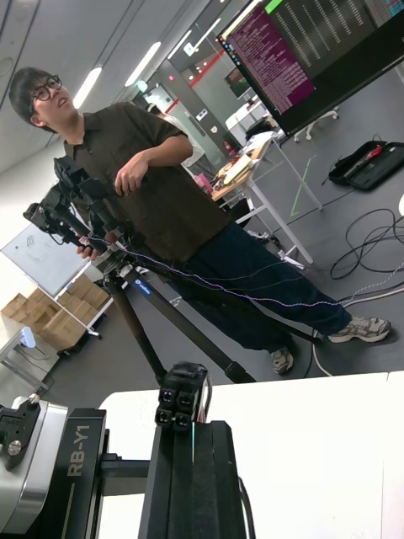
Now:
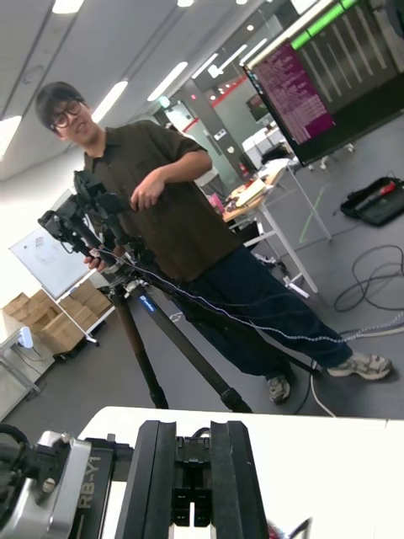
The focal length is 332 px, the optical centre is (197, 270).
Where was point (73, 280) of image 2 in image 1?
[69, 276]
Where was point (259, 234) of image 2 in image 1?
[250, 210]
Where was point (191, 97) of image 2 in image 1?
[169, 78]
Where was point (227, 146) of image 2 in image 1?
[210, 126]
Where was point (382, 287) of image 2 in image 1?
[376, 251]
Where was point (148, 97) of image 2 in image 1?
[125, 82]
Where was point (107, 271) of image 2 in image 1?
[99, 259]
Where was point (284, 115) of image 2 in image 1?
[265, 87]
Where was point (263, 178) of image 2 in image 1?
[249, 154]
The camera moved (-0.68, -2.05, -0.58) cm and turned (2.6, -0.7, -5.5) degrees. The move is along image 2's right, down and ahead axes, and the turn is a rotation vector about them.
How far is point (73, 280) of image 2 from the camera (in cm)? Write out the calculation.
Match in image 1: (69, 276)
Lens distortion: small
With the camera's turn undone = (69, 276) rotated by (-2.6, 0.7, 5.5) degrees = (73, 279)
Disparity in y = 279 − 280 = -1 px, too small to triangulate
Depth ≈ 465.3 cm
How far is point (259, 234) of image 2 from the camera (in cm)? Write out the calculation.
Match in image 1: (250, 210)
Lens distortion: small
With the camera's turn undone = (250, 210) rotated by (-2.6, 0.7, 5.5) degrees = (259, 231)
Disparity in y = 231 − 234 = -3 px, too small to triangulate
Depth ≈ 208.8 cm
